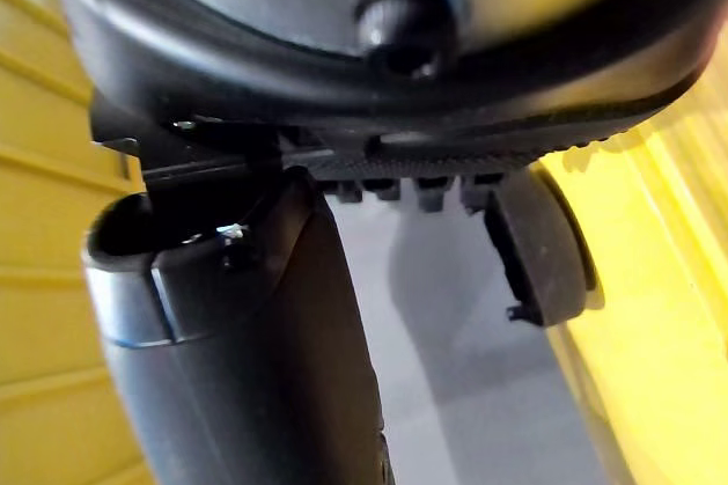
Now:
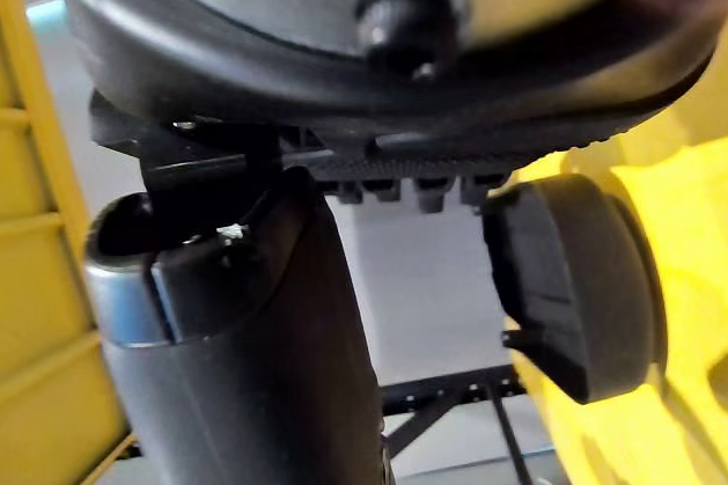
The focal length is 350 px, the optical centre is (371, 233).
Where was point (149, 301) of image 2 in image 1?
on the gripper
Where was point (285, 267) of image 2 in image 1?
on the gripper
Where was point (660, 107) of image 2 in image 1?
on the gripper
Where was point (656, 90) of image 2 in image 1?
on the gripper
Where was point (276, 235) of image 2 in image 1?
on the gripper
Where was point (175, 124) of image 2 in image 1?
on the gripper
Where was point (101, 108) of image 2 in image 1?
on the gripper
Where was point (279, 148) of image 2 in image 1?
on the gripper
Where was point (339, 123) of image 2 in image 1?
on the gripper
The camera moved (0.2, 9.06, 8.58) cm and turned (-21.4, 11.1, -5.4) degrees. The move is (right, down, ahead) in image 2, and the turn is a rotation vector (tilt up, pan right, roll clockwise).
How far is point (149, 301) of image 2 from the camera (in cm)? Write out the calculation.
Same point in image 1: it moves with the camera, so can't triangulate
Depth ≈ 5.1 cm
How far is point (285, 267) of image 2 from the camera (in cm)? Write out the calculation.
Same point in image 1: it moves with the camera, so can't triangulate
Depth ≈ 6.2 cm
